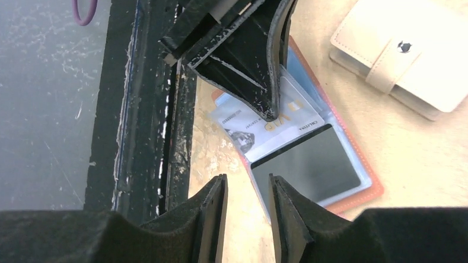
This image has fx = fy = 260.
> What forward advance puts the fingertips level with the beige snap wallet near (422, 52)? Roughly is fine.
About 9 centimeters
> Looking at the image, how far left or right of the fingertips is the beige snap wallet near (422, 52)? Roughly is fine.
Right 13 centimeters
